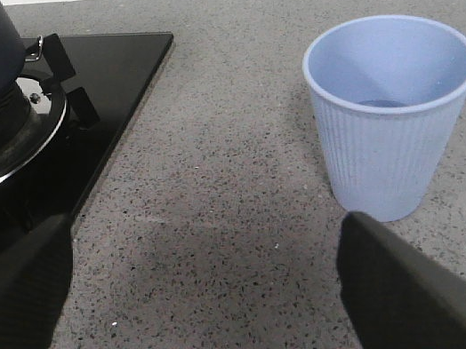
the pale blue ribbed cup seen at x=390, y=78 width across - 7.8 cm
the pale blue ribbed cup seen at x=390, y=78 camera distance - 26.9 cm
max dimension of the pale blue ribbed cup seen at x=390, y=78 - 11.6 cm
